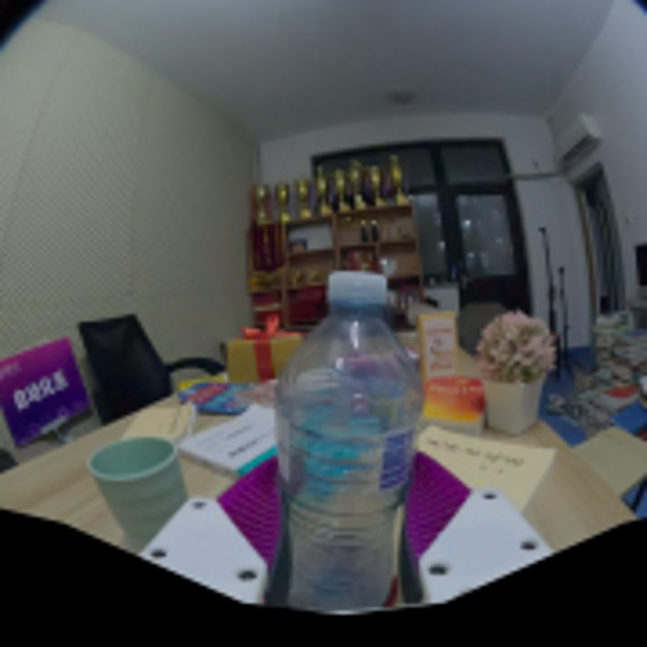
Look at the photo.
> What's farther from the viewpoint: the spot at pixel 200,341 or the spot at pixel 399,207?
spot at pixel 399,207
> Give me the depth of the spot at pixel 139,150. I need it in feet. Round it. Just the number.
6
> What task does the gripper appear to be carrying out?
Grasping a bottle
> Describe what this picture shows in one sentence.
A gripper with purple ribbed fingers is around a clear bottle at a cluttered wooden table, with a green cup, books, a potted flower and a shelf topped with gold trophies in view.
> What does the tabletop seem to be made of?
Light-coloured wood
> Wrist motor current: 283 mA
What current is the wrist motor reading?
283 mA
> How far away from the viewer does the spot at pixel 131,381 sit (feet)? Round it. Just the number.
4
